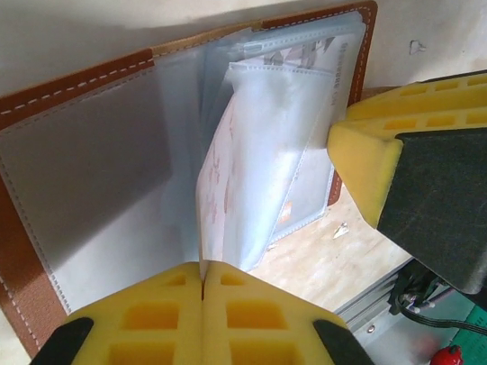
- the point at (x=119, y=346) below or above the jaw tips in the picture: below
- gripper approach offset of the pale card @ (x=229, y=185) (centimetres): 3.9
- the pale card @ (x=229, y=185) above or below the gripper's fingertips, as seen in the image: above
